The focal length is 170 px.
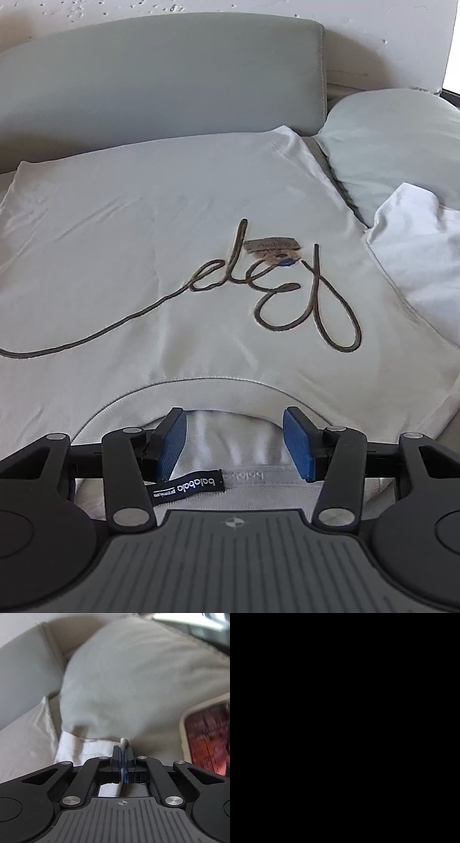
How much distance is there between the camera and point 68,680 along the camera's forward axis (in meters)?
0.441

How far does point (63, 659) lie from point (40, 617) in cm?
22.6

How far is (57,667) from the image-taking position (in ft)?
1.620

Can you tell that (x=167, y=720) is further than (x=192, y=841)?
Yes

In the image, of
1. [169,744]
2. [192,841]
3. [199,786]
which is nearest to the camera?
[192,841]

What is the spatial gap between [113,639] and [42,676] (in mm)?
268

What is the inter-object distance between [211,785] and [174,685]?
13.6cm

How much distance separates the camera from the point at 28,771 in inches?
11.49

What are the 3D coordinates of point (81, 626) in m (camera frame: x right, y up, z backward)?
(-0.135, 0.384, -0.578)

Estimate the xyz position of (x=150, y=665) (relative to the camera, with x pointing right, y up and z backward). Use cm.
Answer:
(4.9, 8.6, -22.3)

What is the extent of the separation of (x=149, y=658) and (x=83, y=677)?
0.154 m

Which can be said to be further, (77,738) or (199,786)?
(77,738)

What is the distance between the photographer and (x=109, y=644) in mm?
349

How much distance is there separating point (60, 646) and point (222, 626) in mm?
572

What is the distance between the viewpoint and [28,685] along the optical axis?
49.6cm

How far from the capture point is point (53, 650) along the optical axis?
0.484 m

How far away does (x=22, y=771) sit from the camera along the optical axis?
0.298 m

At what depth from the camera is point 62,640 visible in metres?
0.591

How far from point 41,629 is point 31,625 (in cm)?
12.5

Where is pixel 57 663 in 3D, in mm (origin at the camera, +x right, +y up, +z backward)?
(-180, 196, -492)

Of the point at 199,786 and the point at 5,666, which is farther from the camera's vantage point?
the point at 5,666

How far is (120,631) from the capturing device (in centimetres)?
36.7

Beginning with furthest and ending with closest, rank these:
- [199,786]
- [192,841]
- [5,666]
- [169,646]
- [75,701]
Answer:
[5,666], [75,701], [169,646], [199,786], [192,841]
